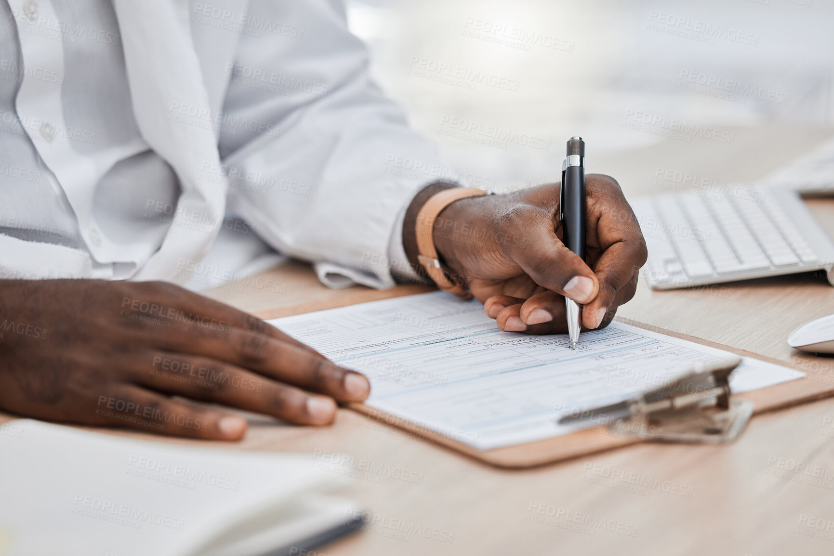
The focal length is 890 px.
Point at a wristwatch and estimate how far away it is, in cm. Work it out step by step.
Location: (429, 240)
Edge pixels: (440, 191), (440, 289)
Size in the image = 289 - 191 = 98 px
True size ≈ 6.9 cm
Distance from the camera = focal length · true size / size in the image = 890 · 6.9 / 98 = 62.7 cm
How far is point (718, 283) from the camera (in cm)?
62.3
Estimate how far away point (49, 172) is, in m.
0.599
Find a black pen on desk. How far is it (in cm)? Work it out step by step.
Location: (574, 218)
Edge pixels: (572, 348), (574, 136)
Size in the image = √((574 - 572)² + (348 - 136)²) = 212 px
True size ≈ 12.7 cm
Distance from the camera = focal length · true size / size in the image = 890 · 12.7 / 212 = 53.3 cm
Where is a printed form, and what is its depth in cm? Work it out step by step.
Location: (499, 367)
Edge pixels: (269, 321), (803, 375)
Size in the image = √((803 - 269)² + (375 - 321)²) = 537 px
True size ≈ 28.8 cm
Distance from the camera = focal length · true size / size in the image = 890 · 28.8 / 537 = 47.7 cm
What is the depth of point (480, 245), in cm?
57.5
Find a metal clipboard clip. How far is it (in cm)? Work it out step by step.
Location: (677, 409)
Edge pixels: (561, 424), (752, 403)
Size in the image = √((752 - 561)² + (424 - 403)²) = 192 px
True size ≈ 9.1 cm
Distance from the camera = focal length · true size / size in the image = 890 · 9.1 / 192 = 42.2 cm
